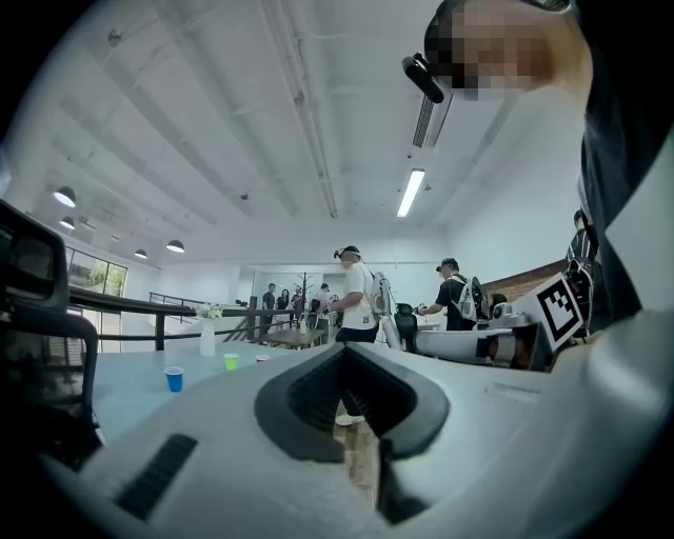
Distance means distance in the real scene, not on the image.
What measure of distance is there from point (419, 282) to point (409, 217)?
172.7cm

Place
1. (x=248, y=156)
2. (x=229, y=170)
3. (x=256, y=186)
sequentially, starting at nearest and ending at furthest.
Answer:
(x=248, y=156)
(x=229, y=170)
(x=256, y=186)

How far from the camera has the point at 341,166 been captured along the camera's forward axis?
2.73m

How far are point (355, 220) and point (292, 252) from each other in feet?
6.36

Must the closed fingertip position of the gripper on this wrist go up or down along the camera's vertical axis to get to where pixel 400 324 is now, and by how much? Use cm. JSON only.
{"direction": "down", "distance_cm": 74.7}

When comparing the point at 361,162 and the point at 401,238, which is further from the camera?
the point at 401,238

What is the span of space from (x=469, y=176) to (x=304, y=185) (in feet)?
11.22

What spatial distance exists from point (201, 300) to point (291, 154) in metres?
5.00

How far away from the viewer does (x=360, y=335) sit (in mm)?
1403

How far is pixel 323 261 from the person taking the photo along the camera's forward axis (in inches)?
159.27

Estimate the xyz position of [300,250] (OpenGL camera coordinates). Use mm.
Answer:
(-1167, 530, -4180)

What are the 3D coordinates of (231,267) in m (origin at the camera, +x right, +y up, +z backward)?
(-3.463, 0.052, -4.286)

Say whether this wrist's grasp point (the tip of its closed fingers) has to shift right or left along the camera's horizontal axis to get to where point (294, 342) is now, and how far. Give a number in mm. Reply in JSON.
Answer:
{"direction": "left", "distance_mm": 543}

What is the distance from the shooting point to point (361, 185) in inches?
125.91

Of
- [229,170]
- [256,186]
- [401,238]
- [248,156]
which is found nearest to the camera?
[248,156]

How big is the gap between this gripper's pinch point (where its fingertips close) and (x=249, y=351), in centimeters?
132.5

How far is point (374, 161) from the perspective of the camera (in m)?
2.56

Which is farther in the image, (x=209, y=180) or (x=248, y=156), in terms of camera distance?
(x=209, y=180)

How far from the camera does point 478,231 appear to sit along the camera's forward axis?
2.70 m

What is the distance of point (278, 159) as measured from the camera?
8.464ft

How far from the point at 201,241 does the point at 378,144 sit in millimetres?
6195

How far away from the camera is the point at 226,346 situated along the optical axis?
1032mm

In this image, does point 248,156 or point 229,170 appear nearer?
point 248,156

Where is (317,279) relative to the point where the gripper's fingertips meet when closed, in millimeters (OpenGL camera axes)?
(-952, -301, -5500)

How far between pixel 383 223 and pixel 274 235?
3.14 metres

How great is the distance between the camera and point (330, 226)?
4.28 meters

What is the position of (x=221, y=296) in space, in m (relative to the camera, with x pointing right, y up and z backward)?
(-3.682, -0.807, -4.068)
